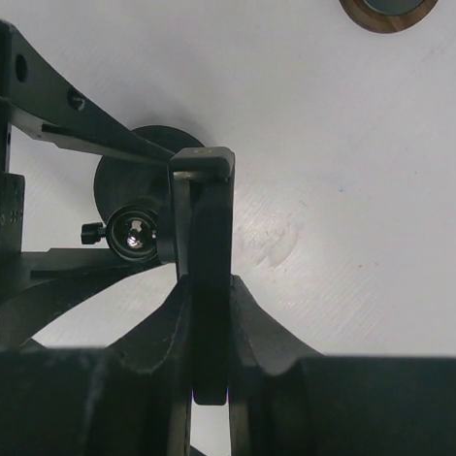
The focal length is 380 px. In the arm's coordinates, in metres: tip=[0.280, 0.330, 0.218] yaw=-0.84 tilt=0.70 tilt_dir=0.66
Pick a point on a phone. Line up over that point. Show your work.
Phone: pixel (211, 218)
Where the gripper would land: (211, 282)
Error right in the picture ≈ -0.001 m
Error up in the picture ≈ 0.029 m
Picture right, in the arm's axes = (cos(yaw), sin(yaw)) = (cos(-0.84), sin(-0.84)) = (0.667, -0.745)
Picture up, in the arm's axes = (-sin(yaw), cos(yaw)) = (0.745, 0.667)
Move = error right · picture right + error up · picture up = -0.001 · (0.667, -0.745) + 0.029 · (0.745, 0.667) = (0.021, 0.020) m
Target = tip + move = (0.280, 0.330) + (0.021, 0.020) = (0.301, 0.350) m
Length of the move = √(0.021² + 0.020²) = 0.029 m
Lined up already (within 0.02 m)? 0.029 ≥ 0.02, so no
